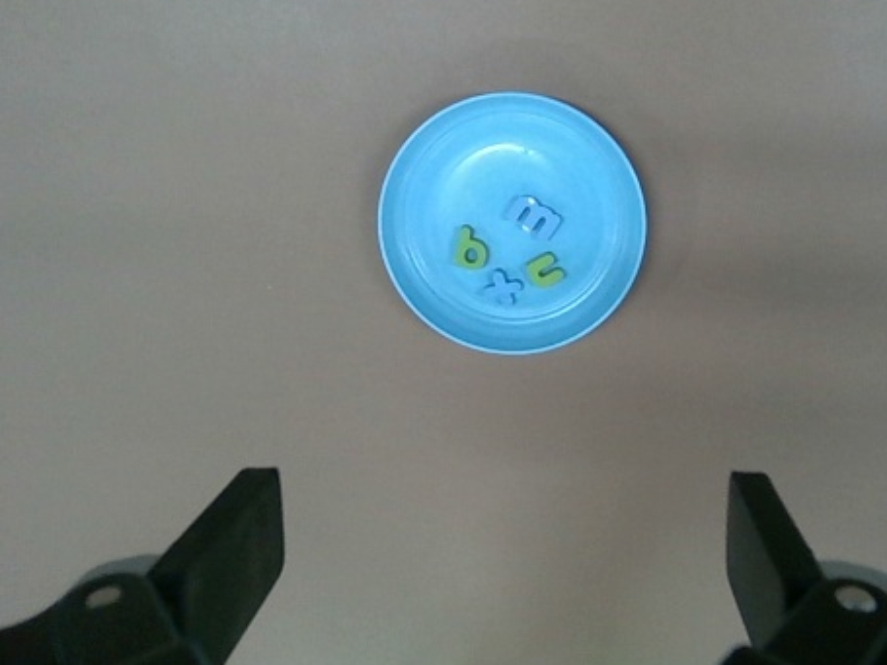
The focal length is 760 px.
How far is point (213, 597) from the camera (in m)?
0.121
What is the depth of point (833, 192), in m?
0.579
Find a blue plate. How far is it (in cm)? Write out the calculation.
Position in the image: (513, 205)
Opposite edges: (418, 129), (605, 317)
Size in pixels = √((605 - 418)² + (317 - 129)²) = 265 px
True size ≈ 19.9 cm
Depth = focal length · true size / size in pixels = 760 · 19.9 / 265 = 57.1 cm
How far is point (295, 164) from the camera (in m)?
0.584
